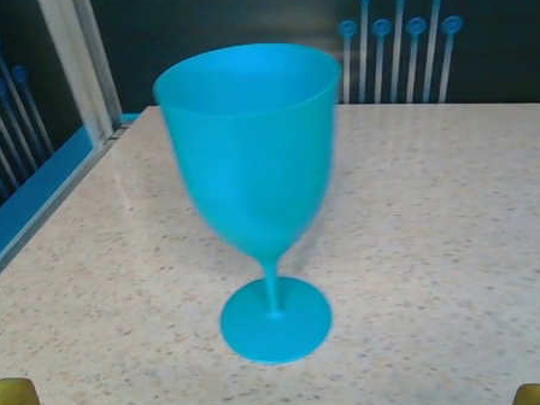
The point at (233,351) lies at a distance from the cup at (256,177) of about 14.0 cm.
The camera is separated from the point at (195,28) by 56.9 cm.
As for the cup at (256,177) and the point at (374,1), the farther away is the point at (374,1).
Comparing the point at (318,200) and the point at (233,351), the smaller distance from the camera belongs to the point at (318,200).
